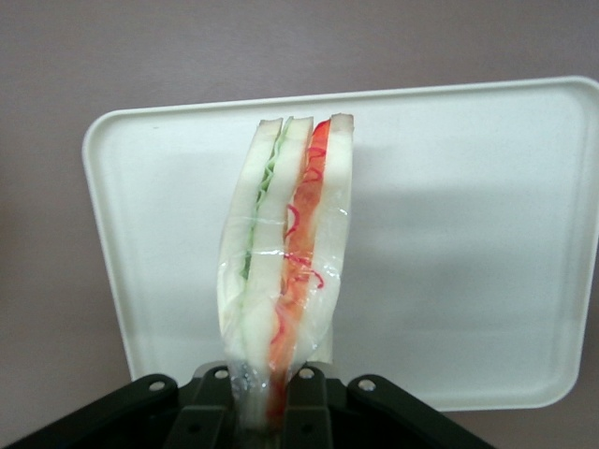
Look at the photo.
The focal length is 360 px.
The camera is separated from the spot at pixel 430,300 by 29.7 centimeters.
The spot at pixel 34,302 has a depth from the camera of 31.3 centimeters.
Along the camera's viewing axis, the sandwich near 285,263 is 13.3 centimeters out.
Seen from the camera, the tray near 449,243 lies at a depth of 28.4 centimeters.
